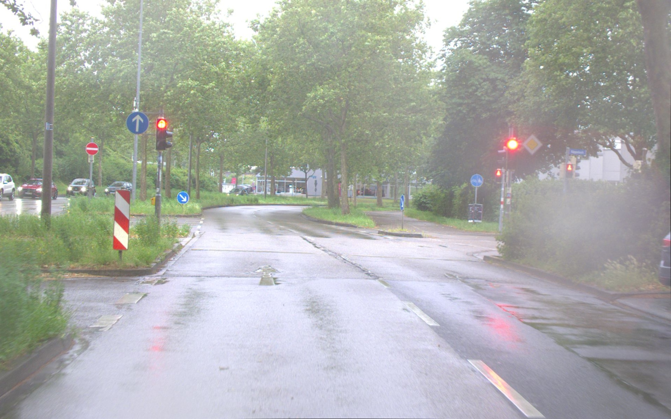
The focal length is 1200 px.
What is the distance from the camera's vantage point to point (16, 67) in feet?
256

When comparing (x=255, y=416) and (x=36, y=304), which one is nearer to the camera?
(x=255, y=416)

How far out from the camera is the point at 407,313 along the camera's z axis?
15.0 m

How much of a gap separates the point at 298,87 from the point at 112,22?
1071 centimetres

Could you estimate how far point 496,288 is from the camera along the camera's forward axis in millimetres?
19518

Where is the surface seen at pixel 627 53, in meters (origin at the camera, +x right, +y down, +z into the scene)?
(12.99, -6.66, 52.82)

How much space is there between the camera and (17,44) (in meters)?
79.1

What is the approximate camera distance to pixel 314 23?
63.3m

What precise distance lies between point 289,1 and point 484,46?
1389 centimetres

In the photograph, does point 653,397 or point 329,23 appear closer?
point 653,397

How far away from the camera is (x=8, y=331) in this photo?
8.76 metres

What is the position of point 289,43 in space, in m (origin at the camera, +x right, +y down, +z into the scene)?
(-2.32, -8.48, 63.21)

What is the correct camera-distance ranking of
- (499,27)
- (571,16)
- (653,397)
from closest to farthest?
(653,397)
(571,16)
(499,27)

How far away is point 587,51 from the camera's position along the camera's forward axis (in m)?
55.4

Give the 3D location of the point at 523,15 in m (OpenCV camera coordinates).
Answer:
(10.92, -10.83, 68.67)

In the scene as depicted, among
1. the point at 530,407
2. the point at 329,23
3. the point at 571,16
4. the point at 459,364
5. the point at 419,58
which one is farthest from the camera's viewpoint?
the point at 419,58

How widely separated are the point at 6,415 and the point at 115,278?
11325 millimetres

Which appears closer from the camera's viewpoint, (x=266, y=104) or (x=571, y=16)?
(x=571, y=16)

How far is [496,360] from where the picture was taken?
10.8m

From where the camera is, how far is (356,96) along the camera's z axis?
209 feet

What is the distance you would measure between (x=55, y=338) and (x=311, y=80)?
54.0 m

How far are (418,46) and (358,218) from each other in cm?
1022

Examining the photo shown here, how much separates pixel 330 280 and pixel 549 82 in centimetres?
4080
